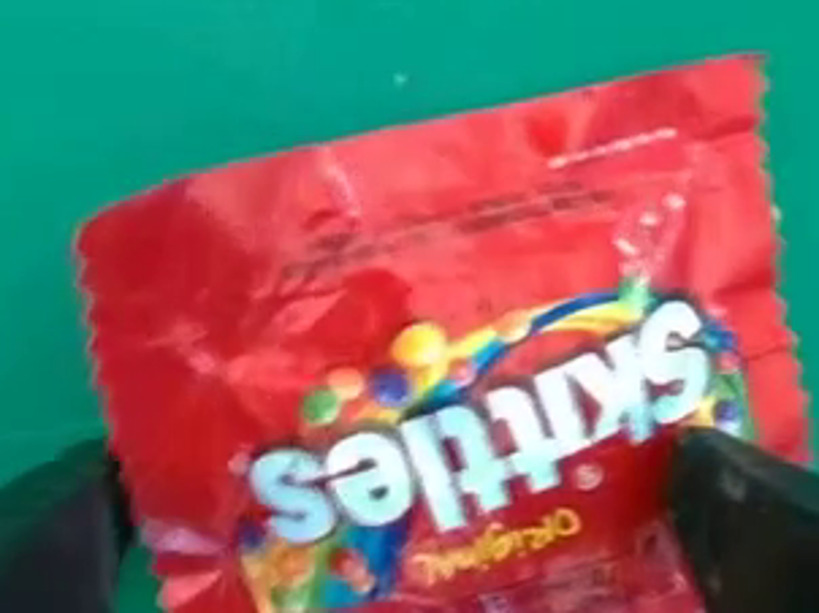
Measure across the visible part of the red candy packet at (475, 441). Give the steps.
Real size ≈ 8.0 cm
Edge pixels: (140, 522), (797, 364)
Size in the image = √((797 - 140)² + (522 - 364)²) = 676 px
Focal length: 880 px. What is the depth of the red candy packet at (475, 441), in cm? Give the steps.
Depth = focal length · real size / size in the image = 880 · 8.0 / 676 = 10.4 cm
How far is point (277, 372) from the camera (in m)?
0.10
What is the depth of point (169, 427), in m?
0.10
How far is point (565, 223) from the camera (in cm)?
9.8
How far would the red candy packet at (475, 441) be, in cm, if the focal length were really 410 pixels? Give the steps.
Depth = focal length · real size / size in the image = 410 · 8.0 / 676 = 4.9 cm
